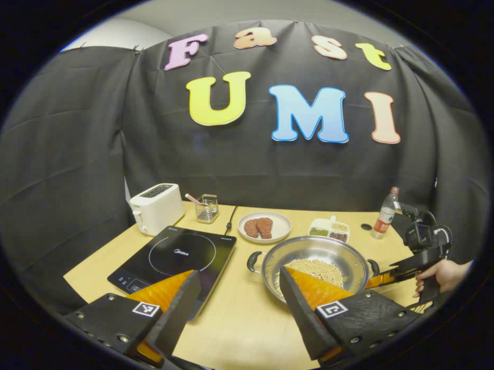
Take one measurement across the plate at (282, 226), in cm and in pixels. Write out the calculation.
Real size ≈ 22.3 cm
Opposite edges: (237, 227), (291, 227)
Size in the image = 291 - 237 = 54 px
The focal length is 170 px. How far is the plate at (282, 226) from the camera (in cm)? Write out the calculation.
Distance from the camera = focal length · real size / size in the image = 170 · 22.3 / 54 = 70.2 cm
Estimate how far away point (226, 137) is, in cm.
80.0
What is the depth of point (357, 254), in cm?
37.4
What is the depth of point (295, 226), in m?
0.687
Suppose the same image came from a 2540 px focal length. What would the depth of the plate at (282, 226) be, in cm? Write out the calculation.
Distance from the camera = focal length · real size / size in the image = 2540 · 22.3 / 54 = 1048.9 cm
